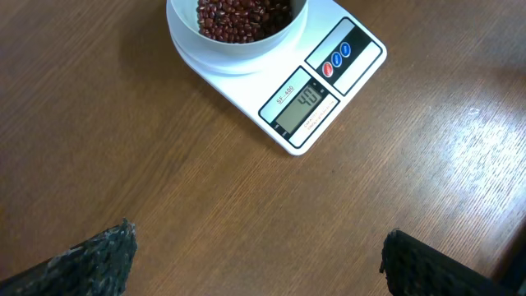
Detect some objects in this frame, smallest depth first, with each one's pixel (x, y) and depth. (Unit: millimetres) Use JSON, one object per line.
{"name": "white bowl", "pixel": [262, 48], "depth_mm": 238}
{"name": "white digital kitchen scale", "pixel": [295, 90], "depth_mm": 273}

